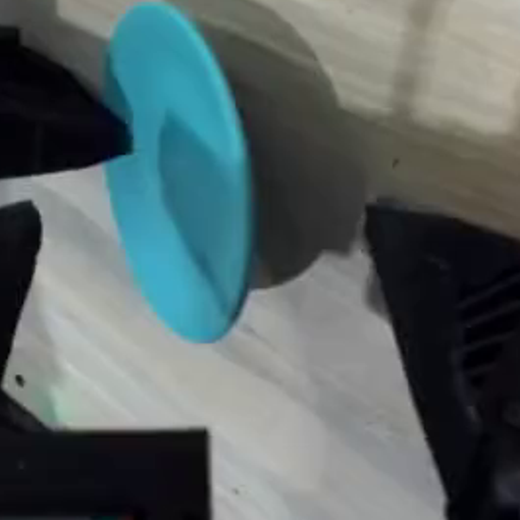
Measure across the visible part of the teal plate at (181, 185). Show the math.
Physical size ≈ 11.0 cm
Edge pixels: (148, 5), (209, 341)
Size in pixels = √((209 − 148)² + (341 − 5)²) = 341 px
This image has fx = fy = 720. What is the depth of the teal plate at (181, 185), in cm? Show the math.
Depth = focal length × physical size ÷ size in pixels = 720 × 11.0 ÷ 341 = 23.2 cm
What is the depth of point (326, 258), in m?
0.251
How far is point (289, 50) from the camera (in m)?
0.233
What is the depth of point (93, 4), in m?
0.277
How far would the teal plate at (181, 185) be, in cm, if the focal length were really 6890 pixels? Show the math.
Depth = focal length × physical size ÷ size in pixels = 6890 × 11.0 ÷ 341 = 222.3 cm
